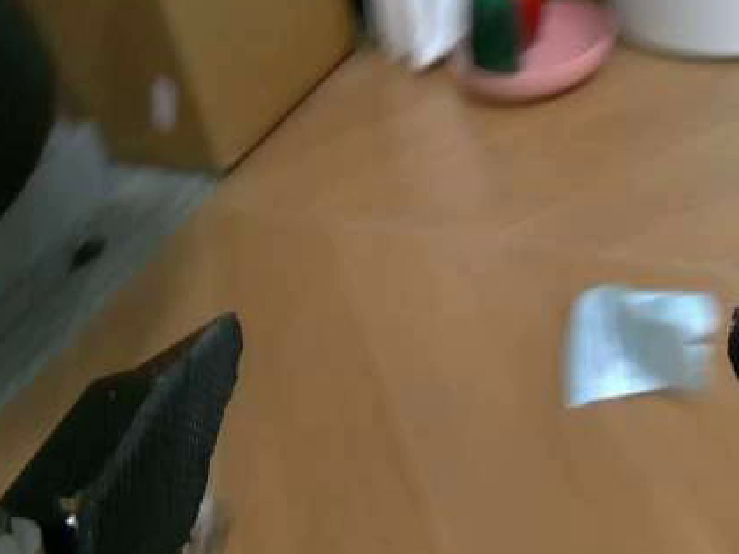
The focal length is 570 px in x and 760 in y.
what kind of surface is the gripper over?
it's over a smooth, light brown surface that looks like wood.

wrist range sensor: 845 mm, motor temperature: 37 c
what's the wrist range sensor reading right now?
the wrist range sensor reads 845 mm.

What distance is the pale folded scrap near <639, 341> from the camera at? Measure in cm.
About 41.0 cm

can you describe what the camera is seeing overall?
it's a blurry view of a brown, wood-look surface with a small pale piece of something lying on the right and a dark gripper finger at the lower left. at the back there's a pink dish-like thing with green and red next to it, plus some white objects. a brown boxy shape stands at the upper left, with a grey area below it.

Any idea how wide the pale folded scrap near <639, 341> is? Measure in cm.
About 10.3 cm

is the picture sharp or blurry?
pretty blurry

